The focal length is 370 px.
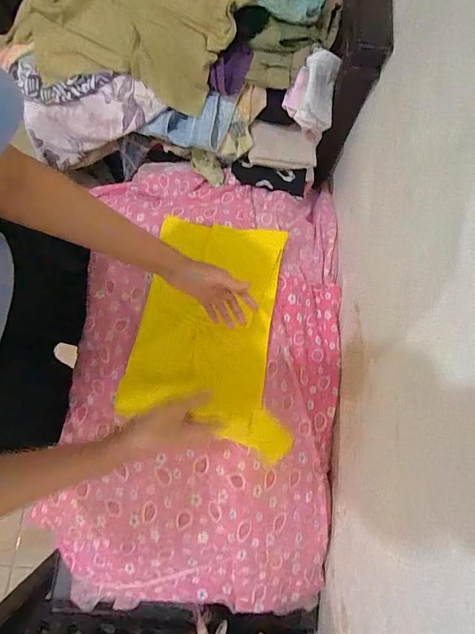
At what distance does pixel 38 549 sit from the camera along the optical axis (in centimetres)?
123.5

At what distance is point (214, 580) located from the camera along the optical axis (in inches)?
25.68

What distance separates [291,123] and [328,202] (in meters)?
0.21

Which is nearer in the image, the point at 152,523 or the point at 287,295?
the point at 152,523

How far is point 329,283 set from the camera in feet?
2.48

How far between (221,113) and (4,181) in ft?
1.48

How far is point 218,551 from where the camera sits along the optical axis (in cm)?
62.3

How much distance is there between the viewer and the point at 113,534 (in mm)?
627

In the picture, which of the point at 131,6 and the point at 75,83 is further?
the point at 75,83

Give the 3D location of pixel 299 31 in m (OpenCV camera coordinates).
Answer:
(0.120, -0.549, 0.670)

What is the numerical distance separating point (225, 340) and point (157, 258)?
0.677 feet

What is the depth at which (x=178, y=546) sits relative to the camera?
61.2 centimetres

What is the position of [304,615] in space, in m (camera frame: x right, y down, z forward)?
(0.129, 0.558, 0.758)

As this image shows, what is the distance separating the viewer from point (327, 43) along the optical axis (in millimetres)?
711

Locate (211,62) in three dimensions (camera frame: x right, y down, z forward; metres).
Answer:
(-0.045, -0.452, 0.626)

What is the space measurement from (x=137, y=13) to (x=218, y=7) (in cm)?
15.0

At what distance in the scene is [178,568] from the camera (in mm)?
641

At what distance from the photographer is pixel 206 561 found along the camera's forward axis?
634 mm

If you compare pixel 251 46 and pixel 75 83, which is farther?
pixel 75 83

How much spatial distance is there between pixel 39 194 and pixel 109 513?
488mm

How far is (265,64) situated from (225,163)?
0.19 meters
